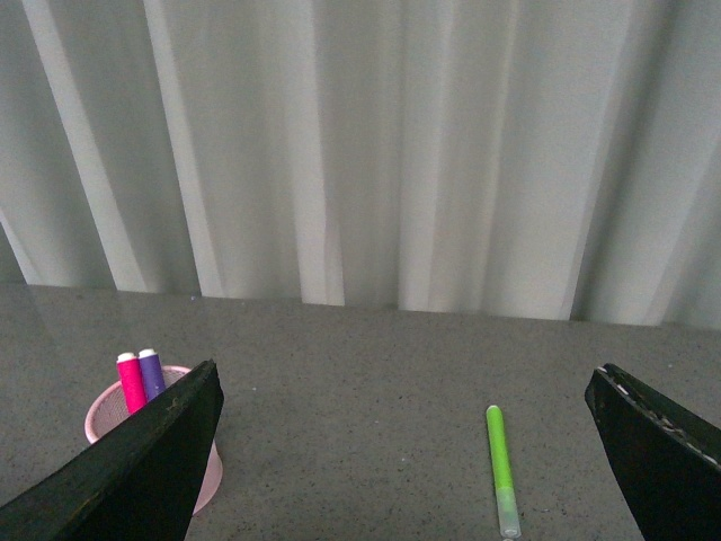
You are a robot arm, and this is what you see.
Which horizontal and vertical shift centers the end effector on the green marker near [500, 467]?
Answer:
Lining the jaws up with the green marker near [500, 467] requires a translation of 11.7 centimeters right and 27.9 centimeters down.
Give the along-axis distance from the fingertip plane to the green marker near [500, 467].
Answer:
Along the gripper's pointing direction, the green marker near [500, 467] lies ahead of the fingertips by 18.5 centimeters.
